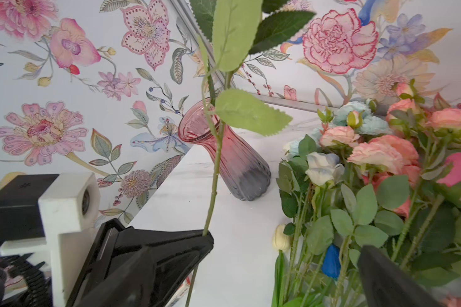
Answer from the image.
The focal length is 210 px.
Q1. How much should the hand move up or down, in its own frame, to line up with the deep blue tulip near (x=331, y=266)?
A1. Down: 20 centimetres

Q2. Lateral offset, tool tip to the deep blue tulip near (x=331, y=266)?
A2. Right: 11 centimetres

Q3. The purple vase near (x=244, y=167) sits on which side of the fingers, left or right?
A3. Left

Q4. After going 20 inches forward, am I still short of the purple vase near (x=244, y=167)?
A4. No

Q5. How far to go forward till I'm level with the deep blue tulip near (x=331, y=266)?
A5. 14 centimetres

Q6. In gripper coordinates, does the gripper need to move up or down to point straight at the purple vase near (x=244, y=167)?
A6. Down

